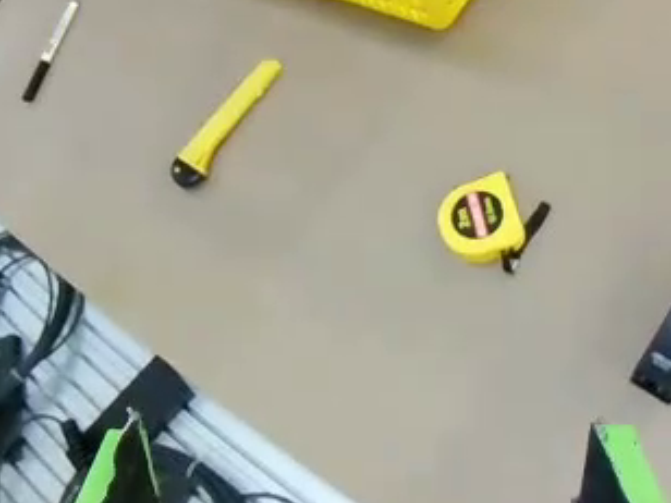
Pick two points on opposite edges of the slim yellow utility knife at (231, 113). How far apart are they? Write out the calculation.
Actual size ≈ 14.6 cm
Opposite edges: (179, 183), (271, 61)
Size in pixels = √((271 − 179)² + (183 − 61)²) = 153 px
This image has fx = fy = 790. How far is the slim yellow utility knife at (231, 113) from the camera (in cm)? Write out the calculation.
Distance from the camera = focal length × actual size ÷ size in pixels = 790 × 14.6 ÷ 153 = 75.4 cm
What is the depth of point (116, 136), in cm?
82.8
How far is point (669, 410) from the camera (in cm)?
47.8
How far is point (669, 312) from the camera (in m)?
0.467
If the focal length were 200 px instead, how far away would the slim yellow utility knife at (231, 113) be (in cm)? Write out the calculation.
Distance from the camera = focal length × actual size ÷ size in pixels = 200 × 14.6 ÷ 153 = 19.1 cm
